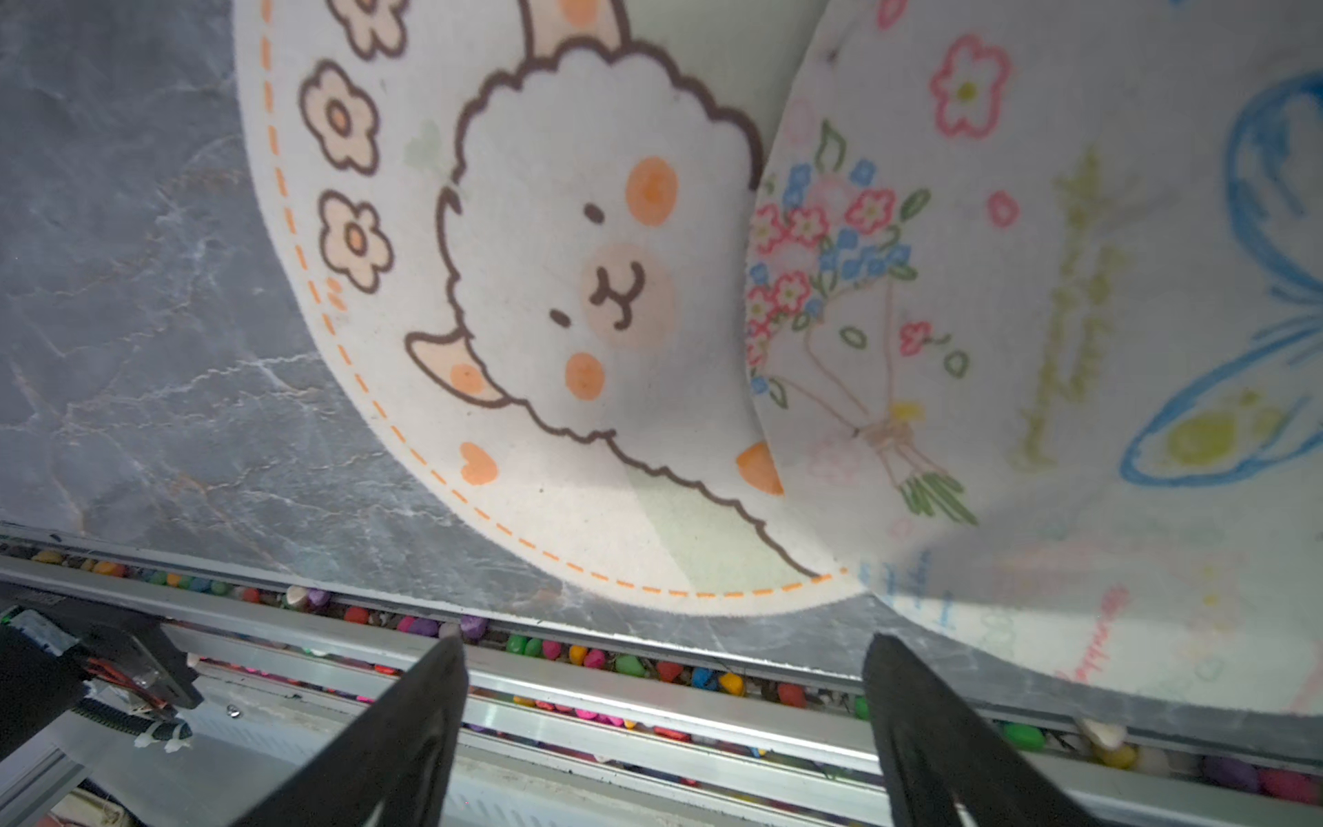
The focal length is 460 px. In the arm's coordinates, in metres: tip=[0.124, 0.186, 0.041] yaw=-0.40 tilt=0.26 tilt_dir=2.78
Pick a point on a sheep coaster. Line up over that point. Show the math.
Sheep coaster: pixel (573, 251)
Spot straight below the gripper: (694, 554)
Gap right in the image: about -0.027 m
Gap up in the image: about 0.072 m
Image right, in the arm's axes = (cos(yaw), sin(yaw)) = (cos(-0.40), sin(-0.40)) = (0.921, -0.389)
Image up, in the arm's axes = (-sin(yaw), cos(yaw)) = (0.389, 0.921)
Move = gap right * image right + gap up * image up = -0.027 * (0.921, -0.389) + 0.072 * (0.389, 0.921) = (0.003, 0.077) m
Goal = tip + move = (0.124, 0.186) + (0.003, 0.077) = (0.127, 0.263) m
Length of the move = sqrt(0.003^2 + 0.077^2) = 0.077 m
Lined up already (within 0.02 m)? 0.077 >= 0.02, so no
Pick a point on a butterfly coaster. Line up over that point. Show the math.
Butterfly coaster: pixel (1038, 323)
Spot straight below the gripper: (694, 554)
Gap right in the image: about 0.057 m
Gap up in the image: about 0.064 m
Image right, in the arm's axes = (cos(yaw), sin(yaw)) = (cos(-0.40), sin(-0.40)) = (0.921, -0.389)
Image up, in the arm's axes = (-sin(yaw), cos(yaw)) = (0.389, 0.921)
Move = gap right * image right + gap up * image up = 0.057 * (0.921, -0.389) + 0.064 * (0.389, 0.921) = (0.077, 0.037) m
Goal = tip + move = (0.124, 0.186) + (0.077, 0.037) = (0.201, 0.223) m
Length of the move = sqrt(0.077^2 + 0.037^2) = 0.085 m
Lined up already (within 0.02 m)? 0.085 >= 0.02, so no
